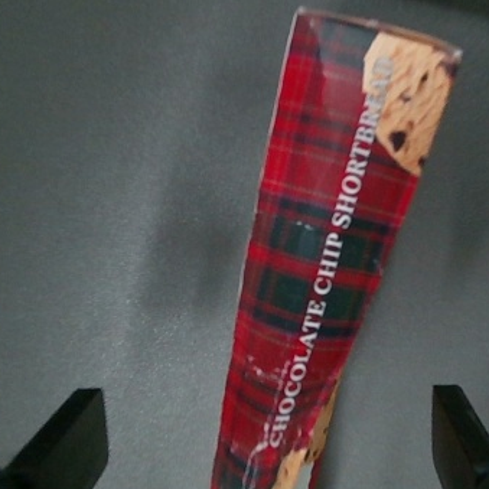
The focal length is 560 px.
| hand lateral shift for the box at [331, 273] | right: 0.7 inches |
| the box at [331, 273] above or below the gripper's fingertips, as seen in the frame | above |
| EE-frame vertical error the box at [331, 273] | up: 1.7 inches |
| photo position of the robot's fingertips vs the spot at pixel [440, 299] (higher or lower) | lower |
